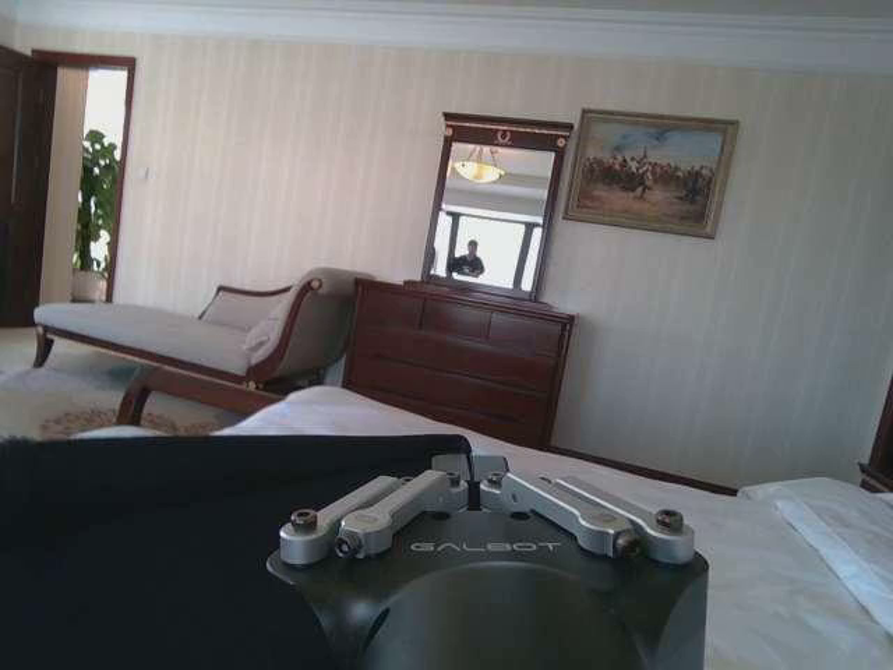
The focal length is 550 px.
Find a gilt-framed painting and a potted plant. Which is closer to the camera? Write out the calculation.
Gilt-framed painting: at (652, 172), depth ~ 296.8 cm
Potted plant: at (96, 210), depth ~ 454.6 cm
Depths: 296.8 < 454.6
Answer: gilt-framed painting
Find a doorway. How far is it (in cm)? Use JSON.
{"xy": [85, 183], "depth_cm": 456.7}
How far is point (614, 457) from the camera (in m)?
3.136
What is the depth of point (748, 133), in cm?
283.7
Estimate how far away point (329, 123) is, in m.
3.468
